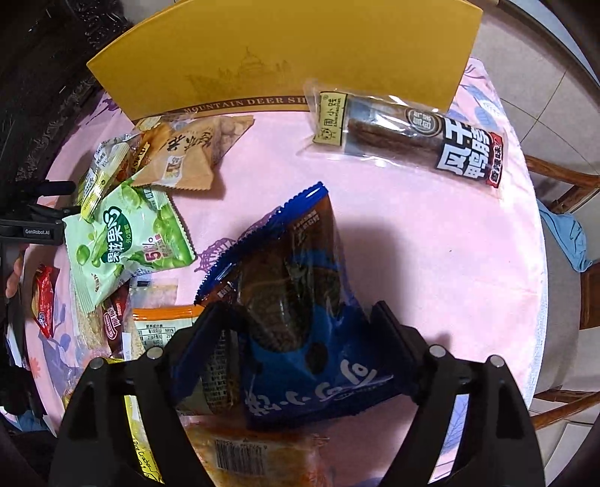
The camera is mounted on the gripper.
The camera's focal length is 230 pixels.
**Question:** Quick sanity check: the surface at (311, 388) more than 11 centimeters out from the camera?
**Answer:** No.

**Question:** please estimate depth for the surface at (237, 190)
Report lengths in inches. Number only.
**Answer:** 6

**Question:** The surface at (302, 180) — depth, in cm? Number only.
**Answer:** 15

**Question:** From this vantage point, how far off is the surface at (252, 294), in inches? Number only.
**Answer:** 4

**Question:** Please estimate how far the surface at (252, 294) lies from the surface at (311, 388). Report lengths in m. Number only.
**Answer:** 0.05

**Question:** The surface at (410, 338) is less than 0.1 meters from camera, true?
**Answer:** Yes.

